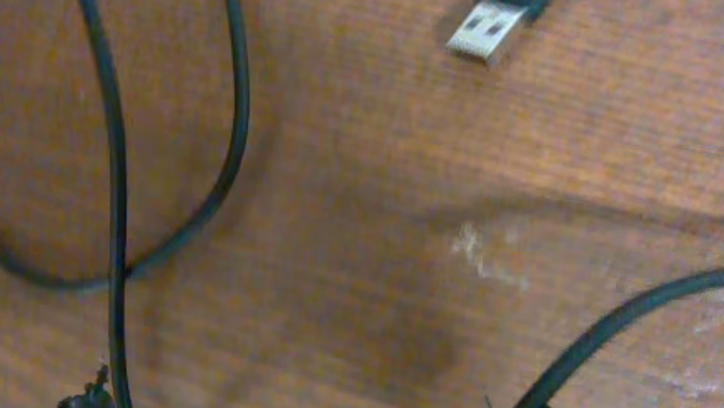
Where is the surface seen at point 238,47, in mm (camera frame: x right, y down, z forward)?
(-31, -39, 137)

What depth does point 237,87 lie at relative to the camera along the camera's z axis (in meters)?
0.135

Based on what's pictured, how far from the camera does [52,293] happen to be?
0.440ft

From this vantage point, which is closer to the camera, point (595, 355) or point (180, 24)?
point (595, 355)

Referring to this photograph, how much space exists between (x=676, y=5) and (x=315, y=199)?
0.297 feet

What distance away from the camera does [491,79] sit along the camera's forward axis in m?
0.128

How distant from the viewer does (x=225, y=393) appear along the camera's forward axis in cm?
12.4

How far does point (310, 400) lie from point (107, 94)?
0.095 m

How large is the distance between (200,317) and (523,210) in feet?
0.260

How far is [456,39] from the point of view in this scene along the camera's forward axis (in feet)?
0.420

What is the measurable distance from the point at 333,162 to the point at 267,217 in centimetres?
2.1

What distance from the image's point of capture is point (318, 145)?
13.1 cm

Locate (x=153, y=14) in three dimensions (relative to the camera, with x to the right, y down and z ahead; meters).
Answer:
(-0.056, -0.051, 0.143)

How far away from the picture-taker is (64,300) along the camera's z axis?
0.438 feet

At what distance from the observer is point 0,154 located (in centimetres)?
14.3

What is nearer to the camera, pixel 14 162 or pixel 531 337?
pixel 531 337

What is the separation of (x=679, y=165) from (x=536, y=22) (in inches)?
1.74

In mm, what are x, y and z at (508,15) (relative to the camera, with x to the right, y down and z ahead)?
(33, -42, 126)

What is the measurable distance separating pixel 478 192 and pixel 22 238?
118 millimetres

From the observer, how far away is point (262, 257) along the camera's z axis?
12.8 cm
